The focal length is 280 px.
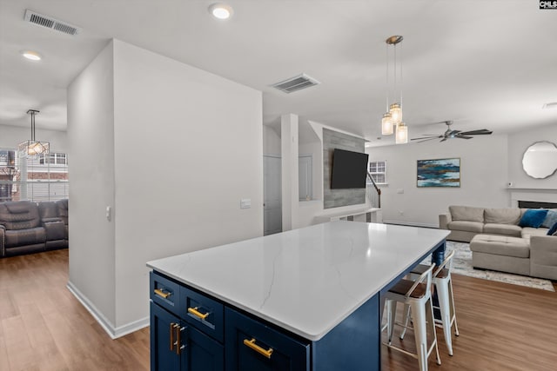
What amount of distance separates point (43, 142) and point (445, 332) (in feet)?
25.9

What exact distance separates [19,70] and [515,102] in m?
6.80

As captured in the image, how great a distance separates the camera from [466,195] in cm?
765

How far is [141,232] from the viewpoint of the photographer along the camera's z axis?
8.36ft

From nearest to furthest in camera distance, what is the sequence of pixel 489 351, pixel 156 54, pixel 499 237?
pixel 489 351
pixel 156 54
pixel 499 237

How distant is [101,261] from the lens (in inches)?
105

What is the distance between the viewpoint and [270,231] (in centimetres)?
586

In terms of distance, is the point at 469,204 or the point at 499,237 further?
the point at 469,204

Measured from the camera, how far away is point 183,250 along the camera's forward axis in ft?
9.40

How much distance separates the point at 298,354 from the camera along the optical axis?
0.90 m

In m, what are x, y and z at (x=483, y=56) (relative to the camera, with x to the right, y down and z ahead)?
(2.07, -1.31, 2.77)

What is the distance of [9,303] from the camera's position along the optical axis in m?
3.07

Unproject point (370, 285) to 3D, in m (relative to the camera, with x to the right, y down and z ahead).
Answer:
(0.42, 0.45, 1.25)

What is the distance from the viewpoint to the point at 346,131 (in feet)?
22.0

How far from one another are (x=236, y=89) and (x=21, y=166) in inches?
225

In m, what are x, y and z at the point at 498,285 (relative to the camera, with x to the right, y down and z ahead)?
(2.84, 1.29, 3.56)

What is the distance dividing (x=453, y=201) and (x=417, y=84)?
5645 millimetres

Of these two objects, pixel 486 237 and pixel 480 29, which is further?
pixel 486 237

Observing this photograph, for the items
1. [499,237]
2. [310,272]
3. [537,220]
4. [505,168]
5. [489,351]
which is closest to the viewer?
[310,272]

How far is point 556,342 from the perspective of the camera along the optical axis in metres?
2.27

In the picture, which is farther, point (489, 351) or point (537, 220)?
point (537, 220)

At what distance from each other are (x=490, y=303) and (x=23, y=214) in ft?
25.6

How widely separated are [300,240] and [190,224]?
1316 millimetres
